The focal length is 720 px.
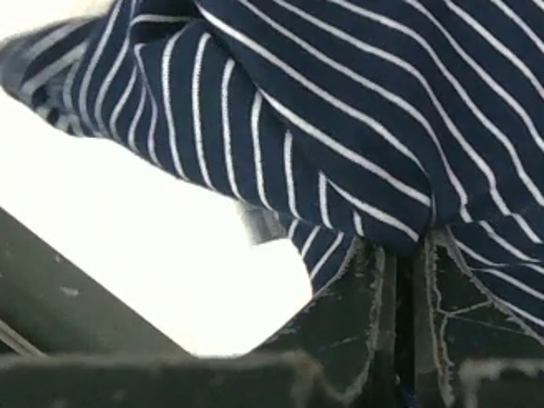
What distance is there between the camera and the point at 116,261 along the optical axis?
248mm

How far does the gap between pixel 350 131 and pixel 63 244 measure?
14.6cm

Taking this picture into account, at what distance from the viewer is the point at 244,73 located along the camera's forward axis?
145 millimetres

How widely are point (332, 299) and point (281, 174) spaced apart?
46 millimetres

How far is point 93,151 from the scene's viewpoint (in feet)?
0.801

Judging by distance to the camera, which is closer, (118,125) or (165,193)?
(118,125)

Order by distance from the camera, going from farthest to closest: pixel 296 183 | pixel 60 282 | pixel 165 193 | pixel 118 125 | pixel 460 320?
1. pixel 60 282
2. pixel 165 193
3. pixel 118 125
4. pixel 296 183
5. pixel 460 320

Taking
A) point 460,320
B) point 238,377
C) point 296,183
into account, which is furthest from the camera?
point 296,183

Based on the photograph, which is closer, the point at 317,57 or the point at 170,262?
the point at 317,57

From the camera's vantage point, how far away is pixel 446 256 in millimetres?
113

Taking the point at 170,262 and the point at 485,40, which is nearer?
the point at 485,40

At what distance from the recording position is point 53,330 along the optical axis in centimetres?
26.6

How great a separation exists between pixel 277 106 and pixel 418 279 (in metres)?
0.049

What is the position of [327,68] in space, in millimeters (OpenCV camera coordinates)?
(11, -27, 141)

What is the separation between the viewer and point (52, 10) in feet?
0.788

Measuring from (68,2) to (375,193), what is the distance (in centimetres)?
14.9

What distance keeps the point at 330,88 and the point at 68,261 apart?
0.148m

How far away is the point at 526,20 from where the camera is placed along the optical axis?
0.147 metres

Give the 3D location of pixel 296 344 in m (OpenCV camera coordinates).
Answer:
(0.003, 0.016, 0.084)

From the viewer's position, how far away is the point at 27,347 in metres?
0.271

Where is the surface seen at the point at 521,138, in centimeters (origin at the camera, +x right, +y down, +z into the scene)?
(5.2, -1.3, 14.2)

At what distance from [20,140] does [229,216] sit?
7.4cm

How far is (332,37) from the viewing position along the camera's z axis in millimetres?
146
